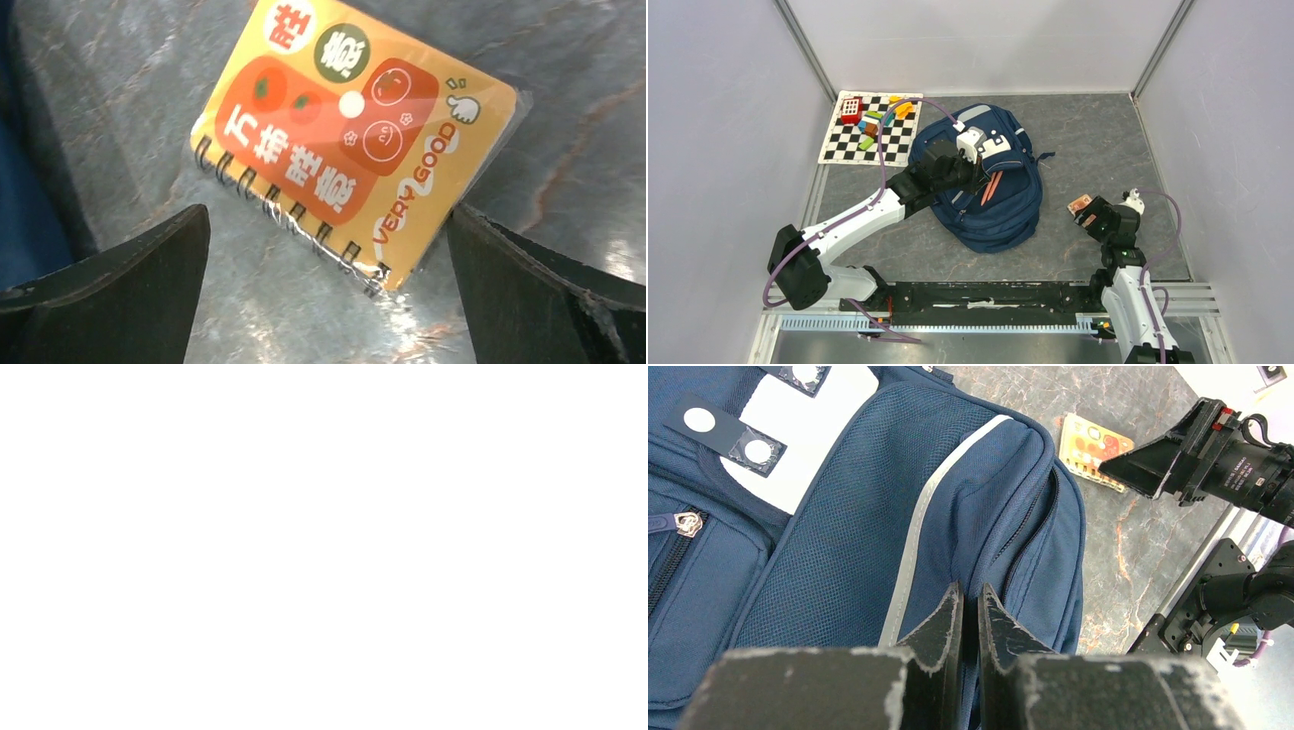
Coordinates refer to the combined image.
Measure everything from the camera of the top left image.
Question: Check whether the small orange spiral-bound notebook at [352, 131] sits less than 50 mm away from the jaw tips. Format: JSON
Answer: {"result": true}

